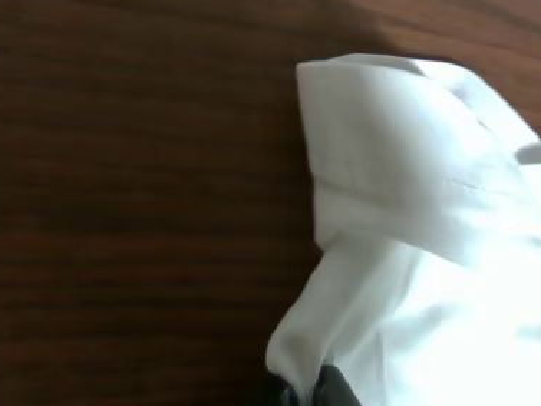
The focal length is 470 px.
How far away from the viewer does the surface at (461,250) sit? Approx. 10.7 centimetres.
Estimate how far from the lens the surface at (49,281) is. Approx. 8.8 centimetres.
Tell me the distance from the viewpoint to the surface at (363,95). Approx. 10.1 centimetres.
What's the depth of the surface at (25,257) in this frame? Approx. 8.7 centimetres.
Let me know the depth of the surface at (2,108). Approx. 8.7 centimetres.
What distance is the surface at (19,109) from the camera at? Approx. 8.7 centimetres.
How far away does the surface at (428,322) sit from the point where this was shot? Approx. 10.4 centimetres.
